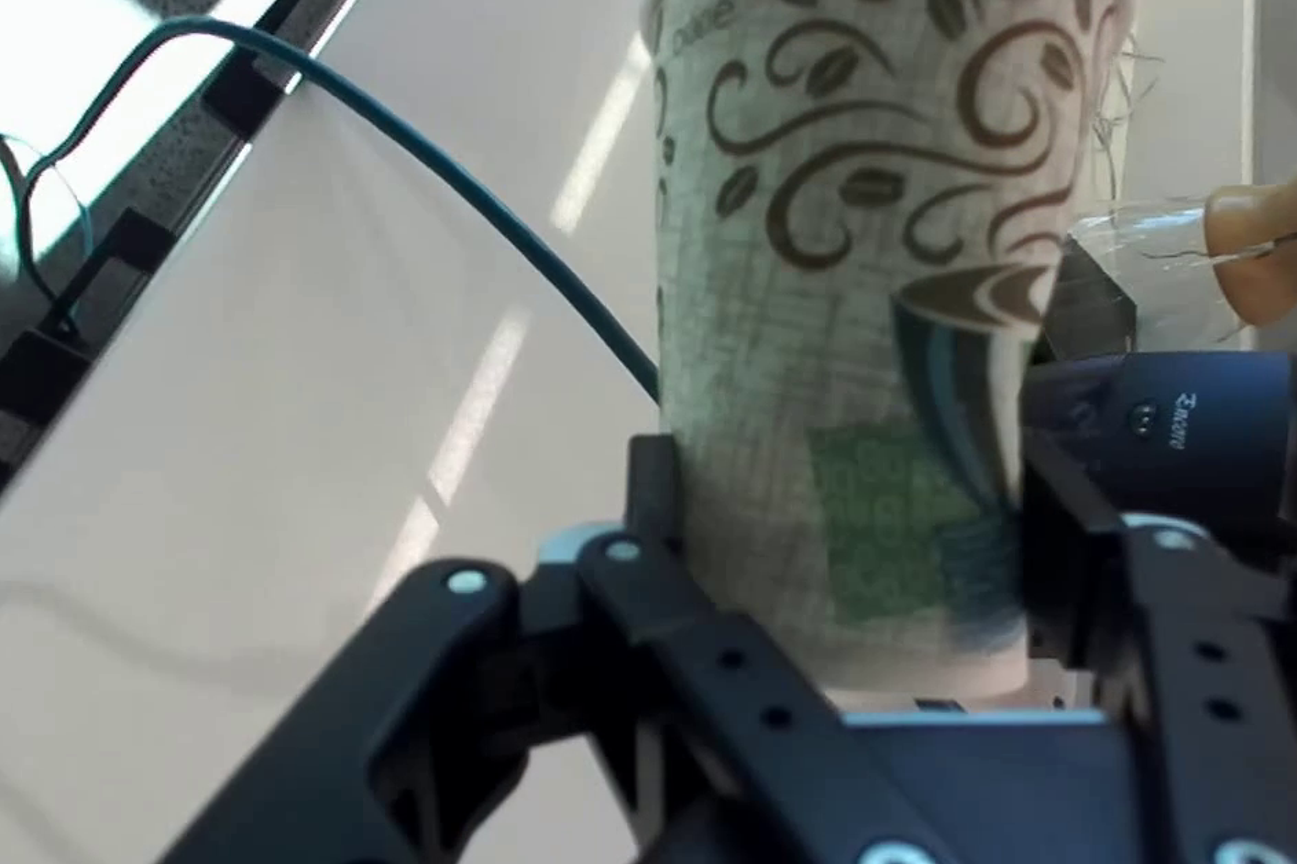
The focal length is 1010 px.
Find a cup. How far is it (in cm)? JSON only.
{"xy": [890, 11], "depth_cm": 13.0}
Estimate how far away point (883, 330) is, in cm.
13.6
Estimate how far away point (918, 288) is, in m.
0.135
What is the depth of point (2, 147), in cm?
109.2
